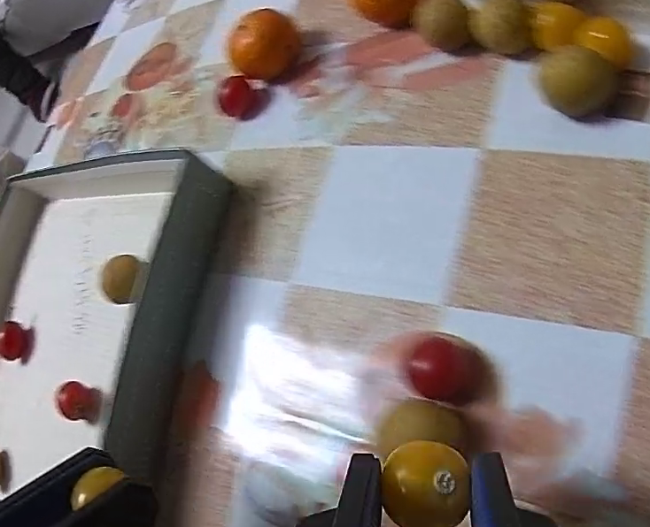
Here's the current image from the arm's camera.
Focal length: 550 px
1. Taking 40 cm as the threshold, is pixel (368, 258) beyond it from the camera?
no
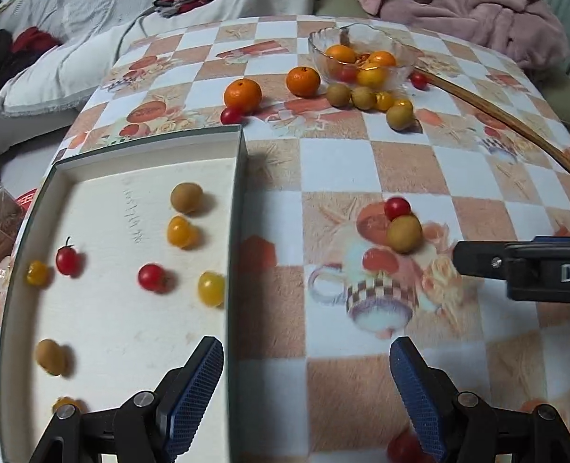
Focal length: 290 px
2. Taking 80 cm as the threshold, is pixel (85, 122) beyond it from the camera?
no
